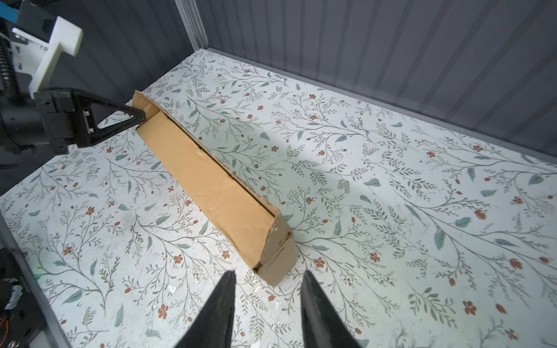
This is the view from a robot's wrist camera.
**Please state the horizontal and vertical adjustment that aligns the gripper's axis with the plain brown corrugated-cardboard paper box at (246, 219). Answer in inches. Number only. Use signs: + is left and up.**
(0.8, -1.9)

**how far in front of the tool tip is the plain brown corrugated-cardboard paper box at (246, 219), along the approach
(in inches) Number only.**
3.9

